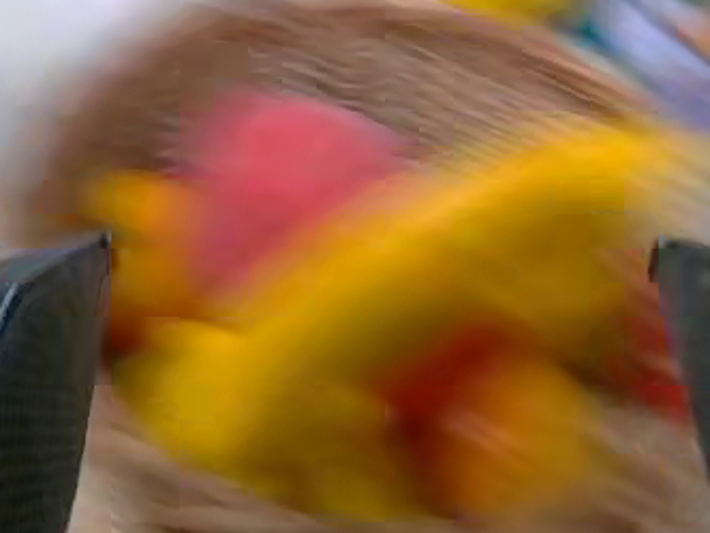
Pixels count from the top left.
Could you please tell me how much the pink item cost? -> Sorry, I can't tell its price from a photo.
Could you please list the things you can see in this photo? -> Gripper jaws, a brown basket, and blurry yellow, pink, red and orange items
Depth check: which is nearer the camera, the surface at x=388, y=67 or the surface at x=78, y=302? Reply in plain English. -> Of the two, the surface at x=388, y=67 and the surface at x=78, y=302, the one nearest the camera is the surface at x=78, y=302.
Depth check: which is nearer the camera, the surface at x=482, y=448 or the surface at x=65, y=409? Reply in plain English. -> In the depth comparison of the surface at x=482, y=448 and the surface at x=65, y=409, the closer one is the surface at x=65, y=409.
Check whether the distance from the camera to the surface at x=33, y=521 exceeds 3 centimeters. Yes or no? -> yes
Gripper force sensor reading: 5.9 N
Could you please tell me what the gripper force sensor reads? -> The gripper force sensor reads 5.9 N.
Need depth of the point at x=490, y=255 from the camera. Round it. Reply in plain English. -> From where the picture was taken, the point at x=490, y=255 is about 18 centimeters away.
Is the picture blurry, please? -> Yes, it is.
